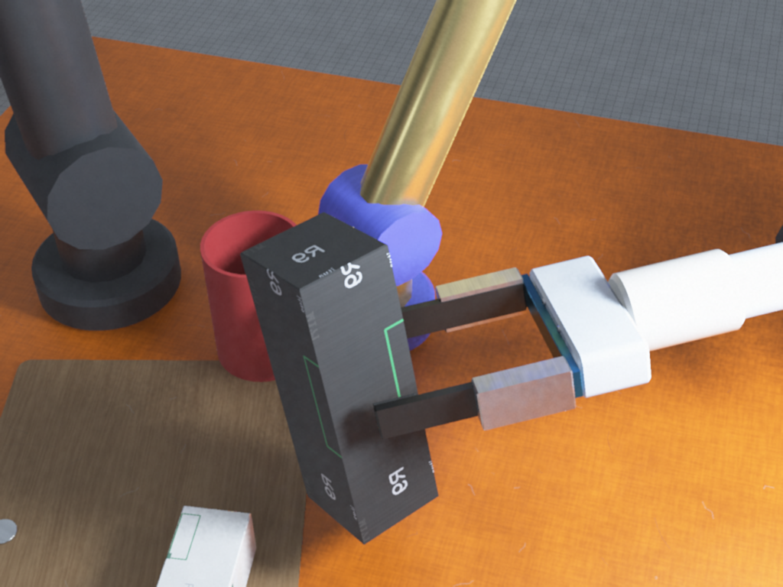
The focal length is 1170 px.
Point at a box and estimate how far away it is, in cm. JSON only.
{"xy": [341, 370], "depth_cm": 69.6}
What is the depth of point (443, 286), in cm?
79.8
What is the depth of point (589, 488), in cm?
85.4
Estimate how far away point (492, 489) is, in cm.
85.5
